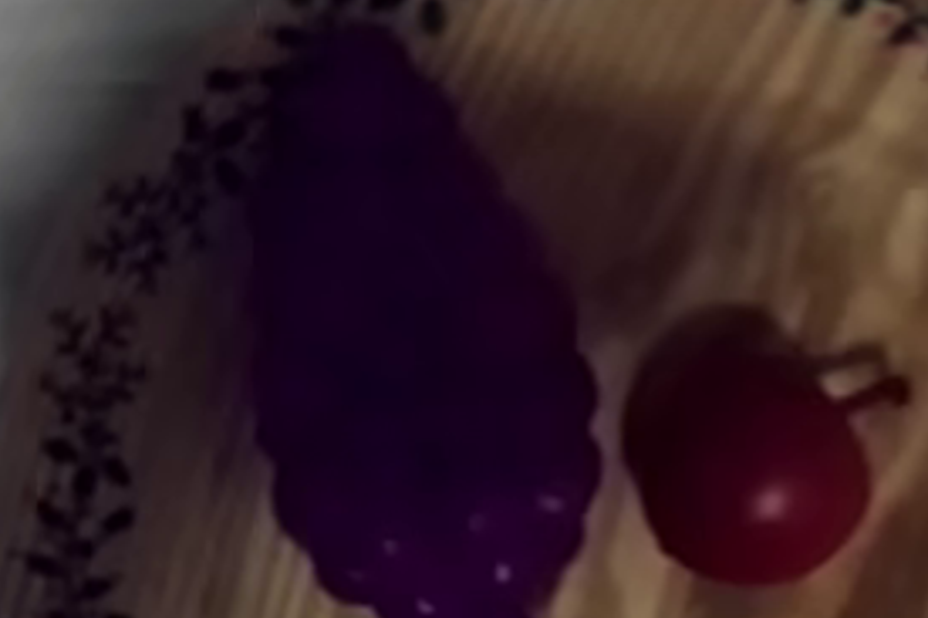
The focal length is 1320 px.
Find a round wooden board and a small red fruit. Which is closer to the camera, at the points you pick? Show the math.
Round wooden board: at (801, 119), depth ≈ 28.4 cm
Small red fruit: at (747, 454), depth ≈ 25.3 cm
Comparison: 25.3 < 28.4
Closer: small red fruit
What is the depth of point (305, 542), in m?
0.231
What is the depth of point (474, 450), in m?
0.224
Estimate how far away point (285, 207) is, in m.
0.233
